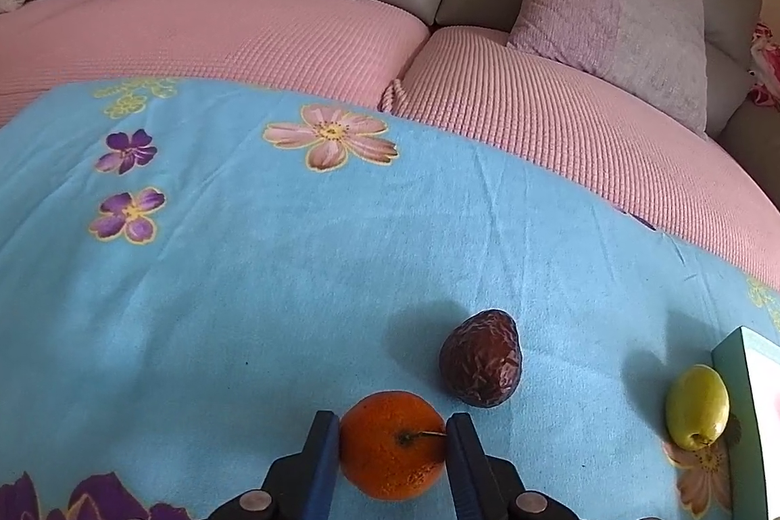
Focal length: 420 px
[request] Between the flowered blue cloth at pixel (127,308) and the orange at pixel (386,455), which is further from where the shot was taken?
[reply] The farther one is the flowered blue cloth.
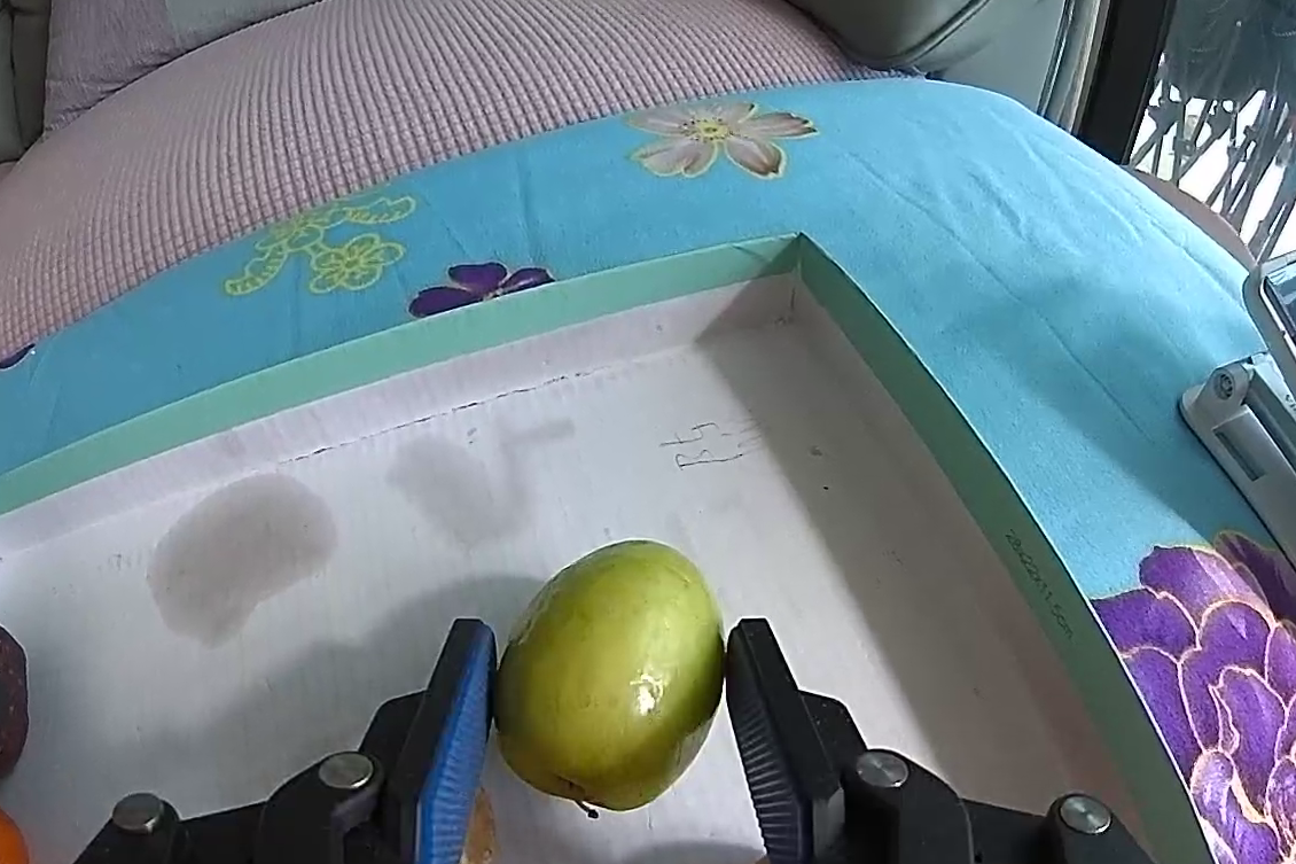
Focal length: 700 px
[request] Between the tray at pixel (285,537) and the green fruit at pixel (609,671), which is further from where the shot was taken?
[reply] The farther one is the tray.
